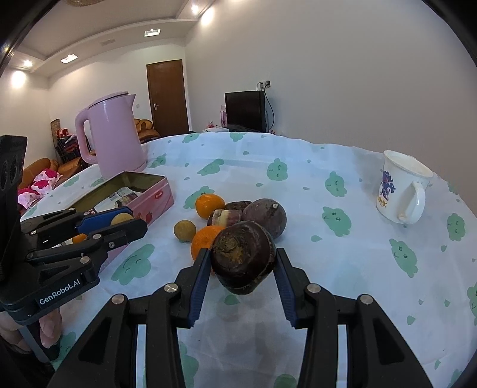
Q1. Is the 2.7 cm finger gap too small to fit the dark brown round fruit near (242,251)?
A1. Yes

Q2. Seen from the camera, does the pink kettle have to move closer or farther to get over to the orange near (207,202)?
A2. Closer

Q3. Which is it in the photo: is the pink kettle up or down from the dark brown round fruit near (242,251)?
A3. Up

